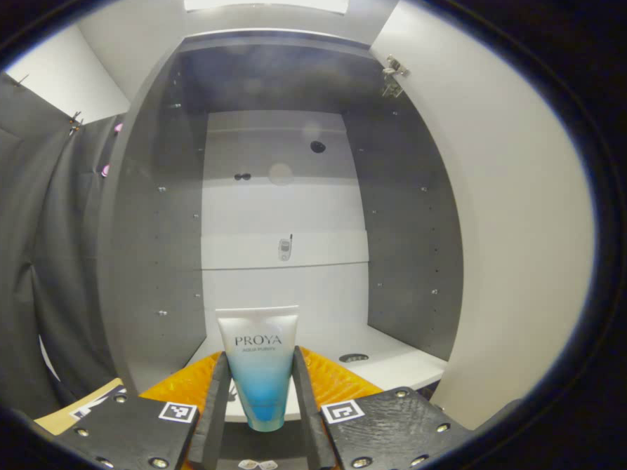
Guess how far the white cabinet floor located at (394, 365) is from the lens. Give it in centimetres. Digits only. 27.4
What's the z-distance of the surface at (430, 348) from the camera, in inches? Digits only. 11.2
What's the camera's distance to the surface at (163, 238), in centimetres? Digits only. 24.6
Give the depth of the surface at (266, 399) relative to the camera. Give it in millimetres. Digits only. 111
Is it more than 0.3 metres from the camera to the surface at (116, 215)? no
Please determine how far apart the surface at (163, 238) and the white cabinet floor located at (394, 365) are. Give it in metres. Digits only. 0.396
